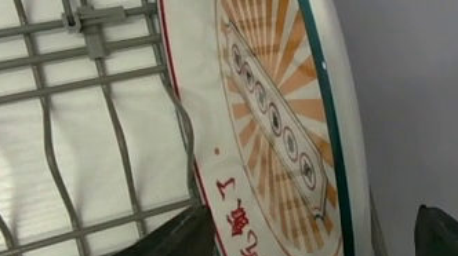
1. How far ahead of the fingertips is the dish rack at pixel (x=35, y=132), measured along the gripper's pointing direction in inches? Reply in plain English.
The gripper's remaining advance to be level with the dish rack is 3.5 inches.
2. Tell me the sideways distance I'd have to cover to line up with the white sunburst plate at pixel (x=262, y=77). Give it in inches. Reply in plain English.
The side-to-side move that centers the gripper on the white sunburst plate is 0.7 inches left.
3. Is the white sunburst plate still farther away than 1 inch along the line the tool tip is pointing?
Yes.
4. In which lateral direction, left or right, does the dish rack sit relative to the gripper? Reply in plain English.
With respect to the fingers, the dish rack is located on the left.
